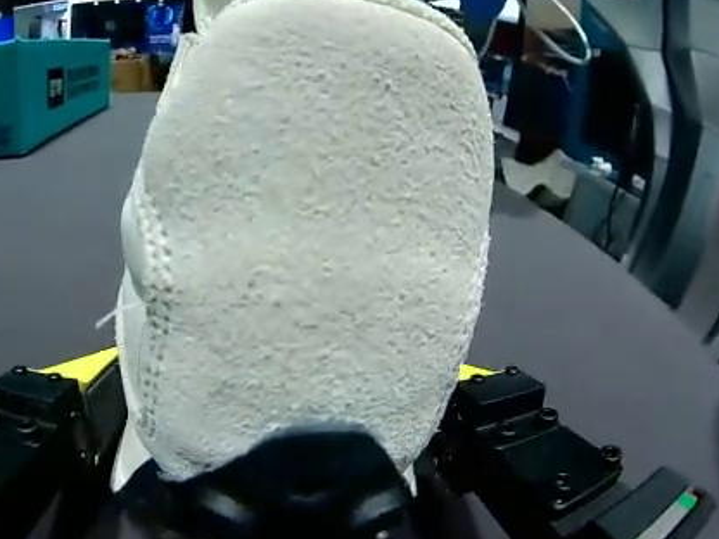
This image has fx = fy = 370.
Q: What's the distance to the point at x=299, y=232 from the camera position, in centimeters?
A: 4.5cm.
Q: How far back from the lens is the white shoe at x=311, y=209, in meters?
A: 0.045m, roughly.
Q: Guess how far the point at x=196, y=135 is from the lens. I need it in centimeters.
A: I'd estimate 4.2cm.
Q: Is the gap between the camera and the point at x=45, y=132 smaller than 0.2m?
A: No
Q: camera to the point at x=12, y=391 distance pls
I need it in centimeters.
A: Around 4.5cm.
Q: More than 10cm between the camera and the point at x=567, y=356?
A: Yes
